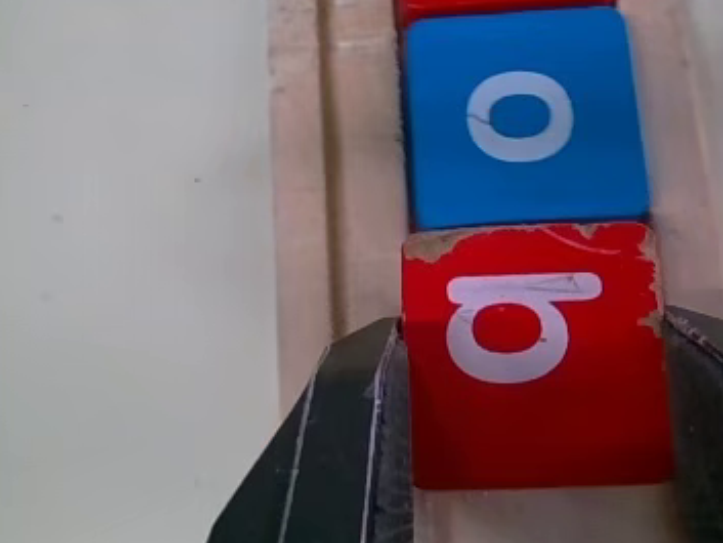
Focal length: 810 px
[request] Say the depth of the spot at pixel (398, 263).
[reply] Judging by eye, the spot at pixel (398, 263) is 10.9 centimeters from the camera.
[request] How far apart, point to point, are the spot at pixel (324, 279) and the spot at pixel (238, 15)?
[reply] Measured in 3D, the distance from the spot at pixel (324, 279) to the spot at pixel (238, 15) is 4.4 centimeters.
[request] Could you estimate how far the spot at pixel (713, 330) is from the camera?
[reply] The depth of the spot at pixel (713, 330) is 8.4 centimeters.
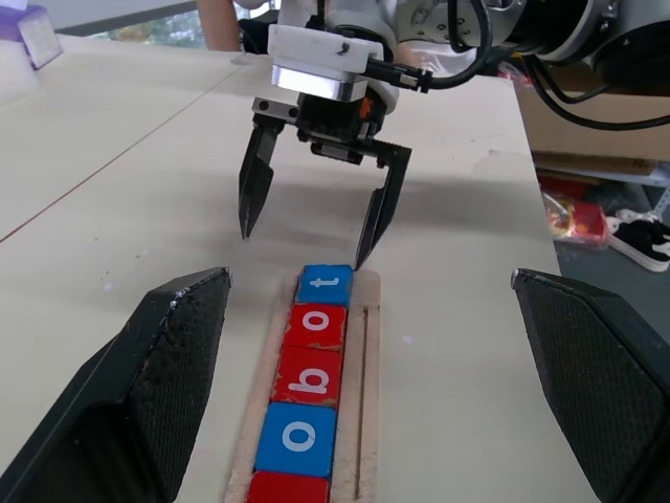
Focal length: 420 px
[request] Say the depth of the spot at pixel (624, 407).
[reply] Judging by eye, the spot at pixel (624, 407) is 6.4 centimeters from the camera.
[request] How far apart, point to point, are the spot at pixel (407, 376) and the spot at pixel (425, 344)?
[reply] Measured in 3D, the distance from the spot at pixel (407, 376) to the spot at pixel (425, 344) is 2.5 centimeters.
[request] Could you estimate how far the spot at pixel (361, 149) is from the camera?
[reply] The depth of the spot at pixel (361, 149) is 25.6 centimeters.
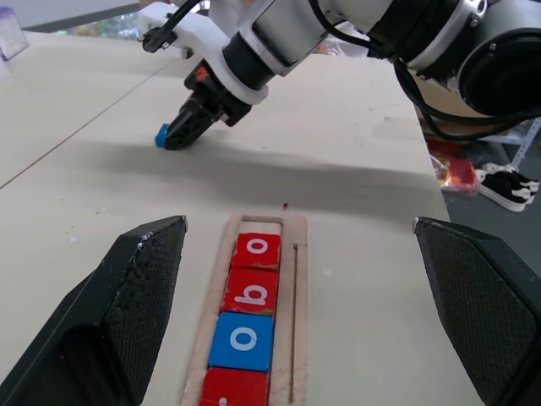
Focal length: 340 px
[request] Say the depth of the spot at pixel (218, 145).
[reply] Judging by eye, the spot at pixel (218, 145) is 34.1 centimeters from the camera.
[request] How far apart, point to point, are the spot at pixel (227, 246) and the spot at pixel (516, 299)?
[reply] Measured in 3D, the distance from the spot at pixel (227, 246) to the spot at pixel (516, 299) is 19.0 centimeters.
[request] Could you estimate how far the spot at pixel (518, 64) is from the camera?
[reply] The depth of the spot at pixel (518, 64) is 21.1 centimeters.
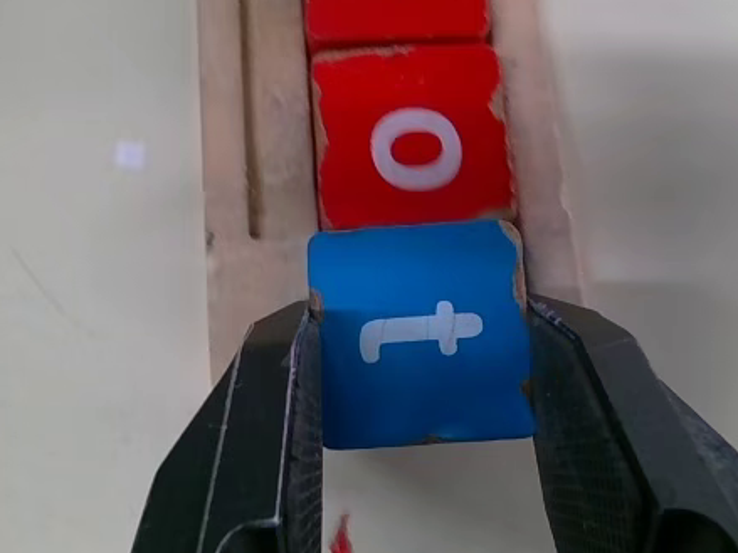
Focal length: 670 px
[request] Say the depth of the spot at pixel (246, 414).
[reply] Judging by eye, the spot at pixel (246, 414) is 6.9 centimeters from the camera.
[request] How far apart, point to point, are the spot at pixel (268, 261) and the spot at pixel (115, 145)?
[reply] Measured in 3D, the distance from the spot at pixel (268, 261) to the spot at pixel (115, 145) is 3.4 centimeters.
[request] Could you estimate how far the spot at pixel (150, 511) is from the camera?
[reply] The depth of the spot at pixel (150, 511) is 6.0 centimeters.
